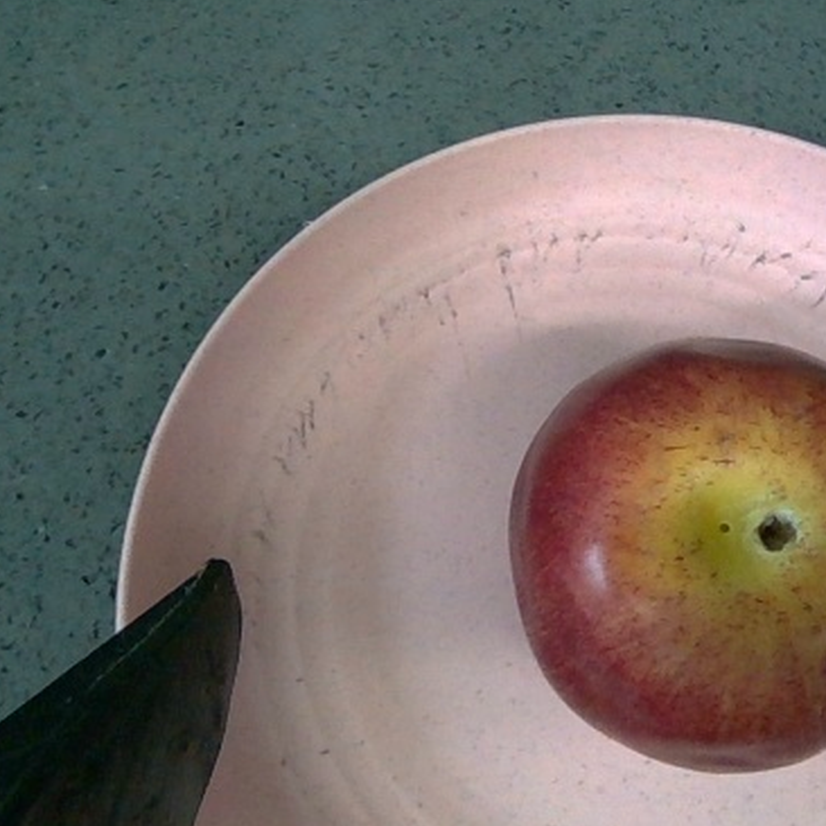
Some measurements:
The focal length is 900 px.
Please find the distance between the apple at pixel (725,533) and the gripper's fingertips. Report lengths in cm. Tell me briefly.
I'd put it at 4.6 cm.
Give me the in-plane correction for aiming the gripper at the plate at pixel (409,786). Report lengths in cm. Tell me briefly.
I'd say 3.0 cm to the left and 9.3 cm down.
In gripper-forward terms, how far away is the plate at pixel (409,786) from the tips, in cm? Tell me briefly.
The plate at pixel (409,786): 4.6 cm.
